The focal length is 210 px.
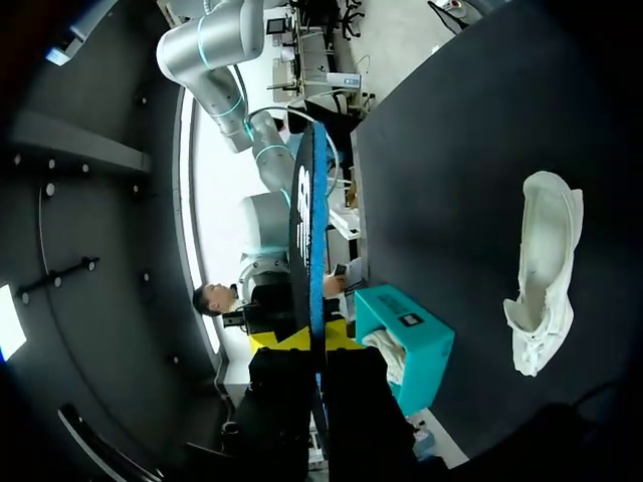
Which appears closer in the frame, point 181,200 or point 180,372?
point 181,200

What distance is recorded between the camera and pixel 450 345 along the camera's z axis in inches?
15.88

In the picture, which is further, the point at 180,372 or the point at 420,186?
the point at 180,372

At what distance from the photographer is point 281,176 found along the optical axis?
0.423m

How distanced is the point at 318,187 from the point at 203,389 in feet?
14.130

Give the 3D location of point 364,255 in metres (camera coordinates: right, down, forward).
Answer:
(0.209, 0.045, 0.990)

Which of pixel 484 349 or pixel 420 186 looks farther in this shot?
pixel 420 186

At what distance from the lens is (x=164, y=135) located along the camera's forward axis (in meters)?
2.221

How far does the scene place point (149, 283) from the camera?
238.5 cm

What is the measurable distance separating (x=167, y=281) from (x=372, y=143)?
125.09 inches

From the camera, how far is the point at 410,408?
0.427 m

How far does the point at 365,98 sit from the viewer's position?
83.02 inches

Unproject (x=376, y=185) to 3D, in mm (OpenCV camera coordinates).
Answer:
(214, -231, 765)

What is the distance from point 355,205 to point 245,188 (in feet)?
5.186

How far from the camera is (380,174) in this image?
0.715 meters

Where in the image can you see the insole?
(309, 231)

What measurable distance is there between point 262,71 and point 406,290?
3.878 m

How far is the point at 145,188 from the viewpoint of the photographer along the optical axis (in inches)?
88.87
